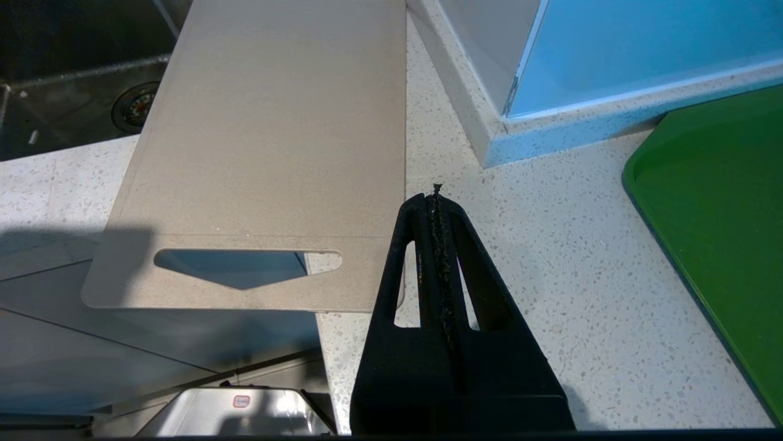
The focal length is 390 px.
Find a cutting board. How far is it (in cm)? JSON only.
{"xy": [269, 153], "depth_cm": 36.0}
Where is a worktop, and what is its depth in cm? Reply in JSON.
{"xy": [551, 275], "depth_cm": 30.5}
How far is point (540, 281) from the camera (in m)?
0.303
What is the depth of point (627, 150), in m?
0.360
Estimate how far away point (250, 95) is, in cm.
39.2
